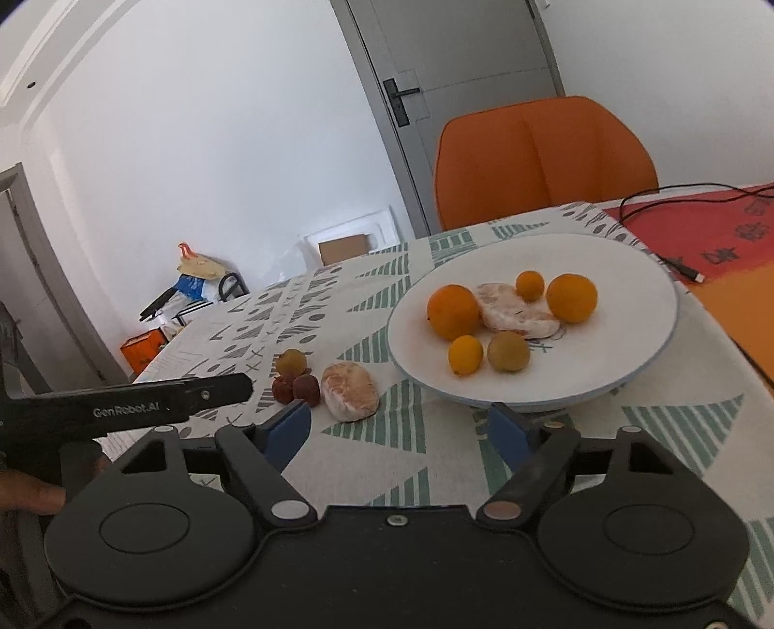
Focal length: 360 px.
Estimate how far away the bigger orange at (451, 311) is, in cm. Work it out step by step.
Actual size ≈ 3.8 cm
Edge pixels: (428, 320), (477, 303)
Apparent size = √((477 - 428)² + (320 - 303)²) = 52 px
Depth = focal length · actual size / apparent size = 360 · 3.8 / 52 = 26.3 cm
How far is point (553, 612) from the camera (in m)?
0.03
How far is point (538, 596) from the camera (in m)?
0.04
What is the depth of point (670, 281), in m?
0.19
